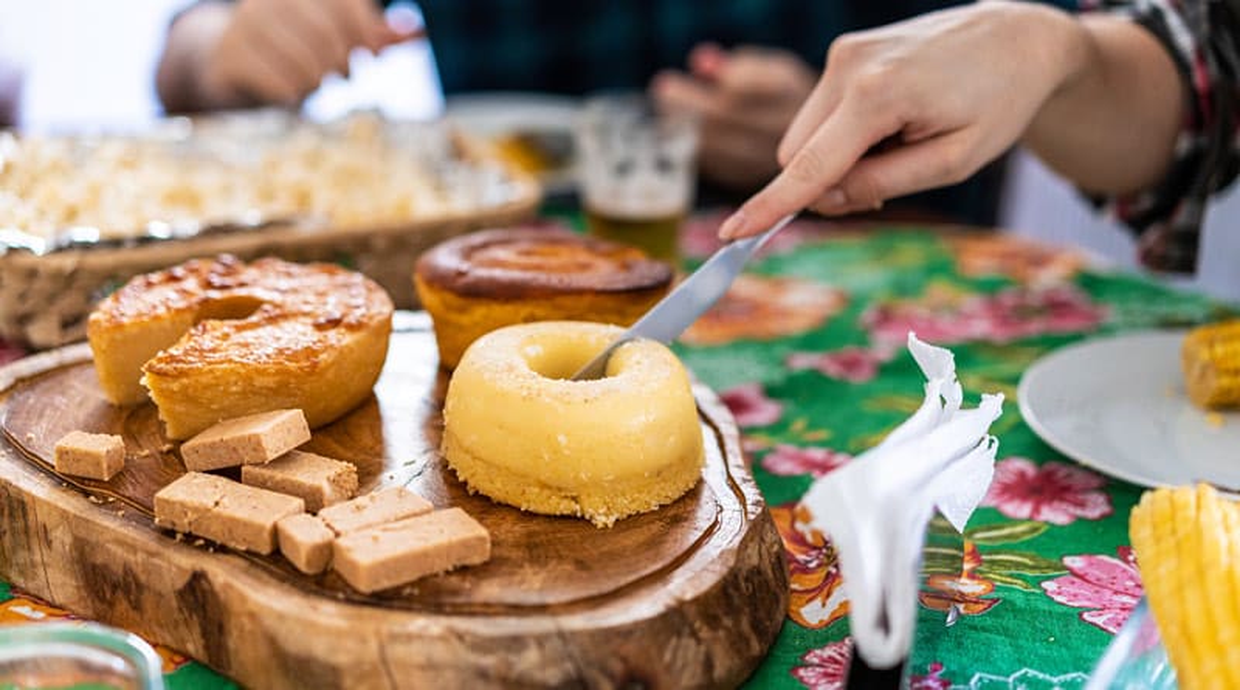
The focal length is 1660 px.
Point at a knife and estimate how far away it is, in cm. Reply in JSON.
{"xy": [687, 298], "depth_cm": 79.1}
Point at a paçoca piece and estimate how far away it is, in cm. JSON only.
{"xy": [409, 549], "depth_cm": 63.5}
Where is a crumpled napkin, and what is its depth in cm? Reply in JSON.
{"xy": [902, 504], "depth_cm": 59.4}
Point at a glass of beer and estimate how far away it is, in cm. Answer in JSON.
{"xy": [636, 171], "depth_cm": 111.7}
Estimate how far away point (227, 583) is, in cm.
64.1
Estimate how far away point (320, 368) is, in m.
0.74
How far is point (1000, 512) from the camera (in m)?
0.78
